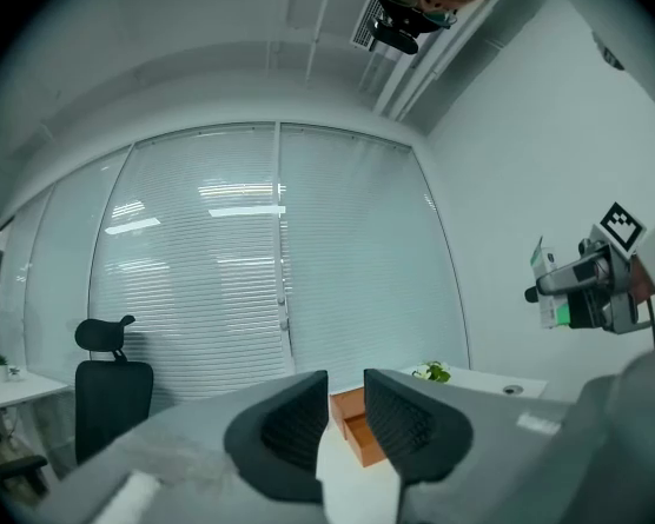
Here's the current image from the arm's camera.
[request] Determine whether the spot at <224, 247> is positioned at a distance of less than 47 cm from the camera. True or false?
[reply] False
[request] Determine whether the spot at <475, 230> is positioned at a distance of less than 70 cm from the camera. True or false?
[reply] False
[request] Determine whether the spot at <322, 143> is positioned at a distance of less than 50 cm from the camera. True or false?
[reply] False
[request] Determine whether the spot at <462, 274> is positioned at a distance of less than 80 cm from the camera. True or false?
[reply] False
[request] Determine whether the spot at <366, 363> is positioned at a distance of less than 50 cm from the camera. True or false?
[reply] False
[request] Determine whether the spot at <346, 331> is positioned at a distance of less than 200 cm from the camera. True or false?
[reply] True
